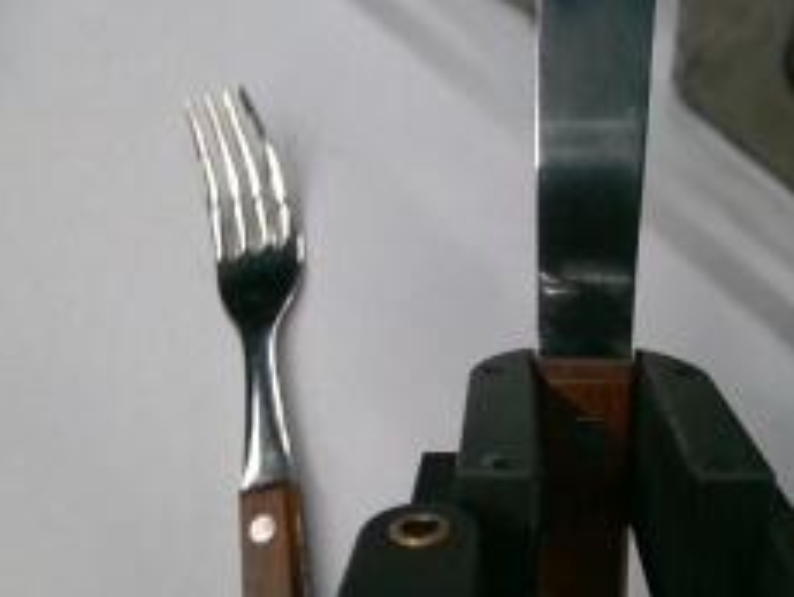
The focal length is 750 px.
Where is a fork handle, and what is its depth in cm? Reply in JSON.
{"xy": [270, 526], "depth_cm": 16.4}
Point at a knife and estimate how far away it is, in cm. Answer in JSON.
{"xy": [585, 336], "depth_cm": 9.5}
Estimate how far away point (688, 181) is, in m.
0.188
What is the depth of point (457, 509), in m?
0.072
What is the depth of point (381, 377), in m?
0.181
